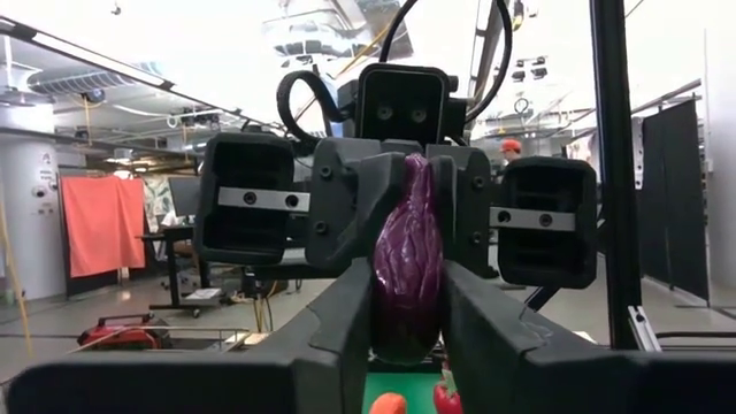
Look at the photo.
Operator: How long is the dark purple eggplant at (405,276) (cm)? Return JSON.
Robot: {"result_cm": 5.6}
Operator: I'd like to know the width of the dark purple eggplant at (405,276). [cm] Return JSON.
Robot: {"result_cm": 1.8}
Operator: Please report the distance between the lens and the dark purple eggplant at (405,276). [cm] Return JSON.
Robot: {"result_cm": 9.3}
